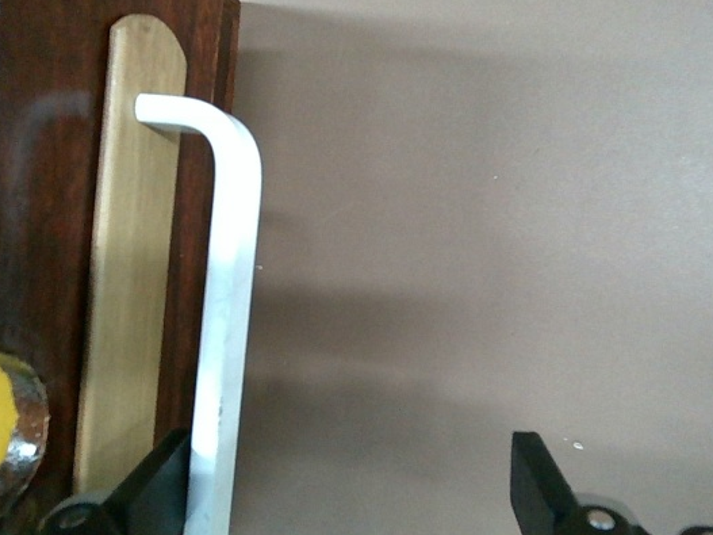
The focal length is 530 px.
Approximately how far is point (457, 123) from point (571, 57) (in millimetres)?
63

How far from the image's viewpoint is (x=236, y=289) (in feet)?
0.446

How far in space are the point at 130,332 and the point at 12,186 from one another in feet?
0.161

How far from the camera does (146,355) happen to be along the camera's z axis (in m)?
0.156

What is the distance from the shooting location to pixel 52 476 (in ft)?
0.442

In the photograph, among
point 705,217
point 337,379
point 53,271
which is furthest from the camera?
point 337,379

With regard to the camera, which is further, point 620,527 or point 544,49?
point 544,49

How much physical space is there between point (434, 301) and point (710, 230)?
134 mm

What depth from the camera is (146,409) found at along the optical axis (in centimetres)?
15.7

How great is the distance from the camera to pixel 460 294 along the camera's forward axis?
0.267 m

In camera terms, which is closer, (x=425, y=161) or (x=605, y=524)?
(x=605, y=524)

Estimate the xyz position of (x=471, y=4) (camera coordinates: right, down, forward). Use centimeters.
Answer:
(5.8, -13.3, 26.0)

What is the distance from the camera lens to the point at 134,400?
15.3 cm

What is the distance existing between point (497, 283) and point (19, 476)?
8.06 inches

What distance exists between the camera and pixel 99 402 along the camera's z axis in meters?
0.141

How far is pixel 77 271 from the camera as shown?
5.36 inches

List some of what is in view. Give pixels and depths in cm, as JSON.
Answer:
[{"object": "handle", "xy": [225, 323], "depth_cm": 13.5}]

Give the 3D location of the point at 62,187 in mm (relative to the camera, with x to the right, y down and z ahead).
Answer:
(-71, -19, 130)
